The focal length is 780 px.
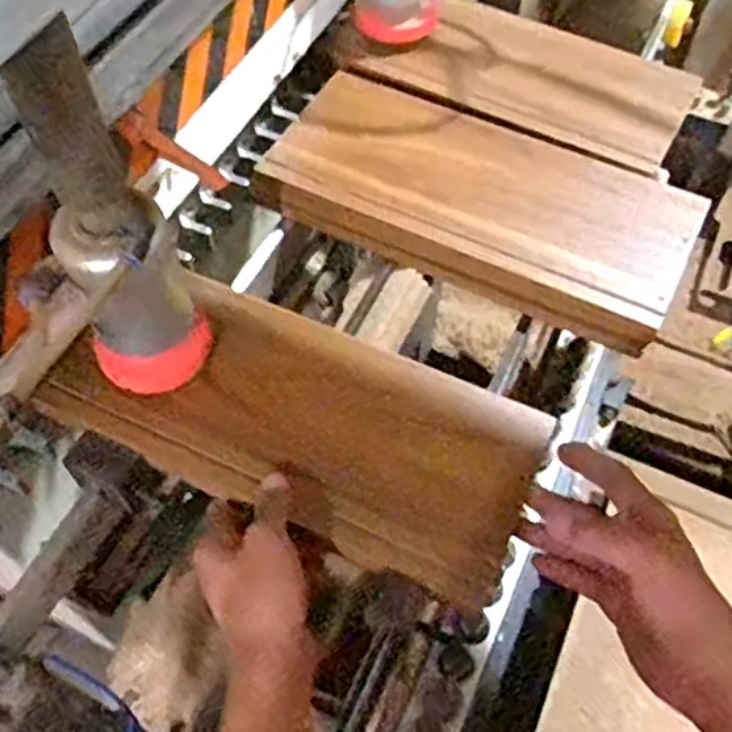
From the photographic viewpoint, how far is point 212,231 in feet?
2.22

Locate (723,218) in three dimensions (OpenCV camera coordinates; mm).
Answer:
(804, -331, 1764)

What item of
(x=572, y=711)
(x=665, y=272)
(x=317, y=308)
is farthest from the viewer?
(x=572, y=711)

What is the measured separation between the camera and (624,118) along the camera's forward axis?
27.79 inches

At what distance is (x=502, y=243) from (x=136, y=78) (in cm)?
29.6

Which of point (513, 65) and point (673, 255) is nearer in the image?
point (673, 255)

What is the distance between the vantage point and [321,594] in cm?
58.8

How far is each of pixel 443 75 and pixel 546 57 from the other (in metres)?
0.10

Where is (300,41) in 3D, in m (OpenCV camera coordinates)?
(-0.059, -0.291, 0.697)

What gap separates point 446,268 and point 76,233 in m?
0.30

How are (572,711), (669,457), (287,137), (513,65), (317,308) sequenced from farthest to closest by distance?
1. (669,457)
2. (572,711)
3. (317,308)
4. (513,65)
5. (287,137)

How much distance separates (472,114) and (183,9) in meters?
0.29

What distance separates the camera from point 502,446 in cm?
57.3

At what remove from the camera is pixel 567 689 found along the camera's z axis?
3.493ft

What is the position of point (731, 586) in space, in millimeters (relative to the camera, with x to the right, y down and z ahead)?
(601, 363, 1300)

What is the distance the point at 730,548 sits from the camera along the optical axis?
4.220ft

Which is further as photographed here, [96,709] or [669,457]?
[669,457]

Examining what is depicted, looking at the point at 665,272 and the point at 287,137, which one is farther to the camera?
the point at 287,137

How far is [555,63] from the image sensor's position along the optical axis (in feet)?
2.42

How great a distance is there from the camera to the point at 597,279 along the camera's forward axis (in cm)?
59.9

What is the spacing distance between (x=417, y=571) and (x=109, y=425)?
0.826 feet

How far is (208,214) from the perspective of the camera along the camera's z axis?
675 mm

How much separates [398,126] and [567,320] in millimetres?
226
